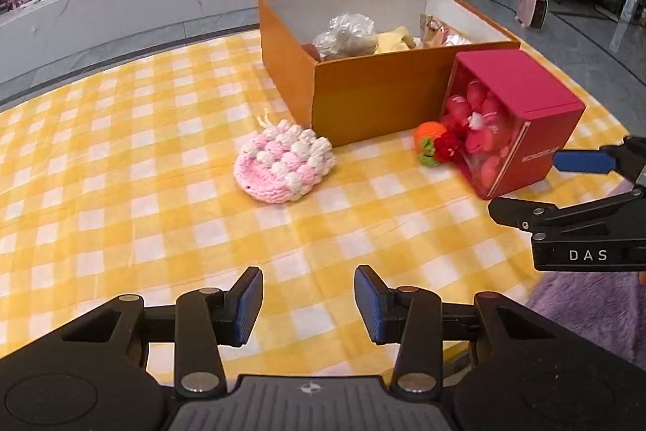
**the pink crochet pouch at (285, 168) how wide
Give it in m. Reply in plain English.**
The span of the pink crochet pouch at (285, 168) from edge to edge is 0.091 meters.

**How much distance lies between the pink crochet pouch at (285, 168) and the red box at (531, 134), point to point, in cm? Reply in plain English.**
From the pink crochet pouch at (285, 168) to the red box at (531, 134) it is 24.0 centimeters.

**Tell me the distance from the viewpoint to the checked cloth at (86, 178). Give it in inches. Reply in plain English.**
From the viewpoint of this photo, the checked cloth at (86, 178) is 14.8 inches away.

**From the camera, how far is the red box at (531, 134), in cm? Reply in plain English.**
Measured from the camera, the red box at (531, 134) is 30.0 centimeters away.

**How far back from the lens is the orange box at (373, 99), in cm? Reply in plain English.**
Along the camera's viewing axis, the orange box at (373, 99) is 37.4 centimeters out.

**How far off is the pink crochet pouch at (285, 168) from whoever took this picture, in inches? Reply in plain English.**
The camera is separated from the pink crochet pouch at (285, 168) by 13.8 inches.

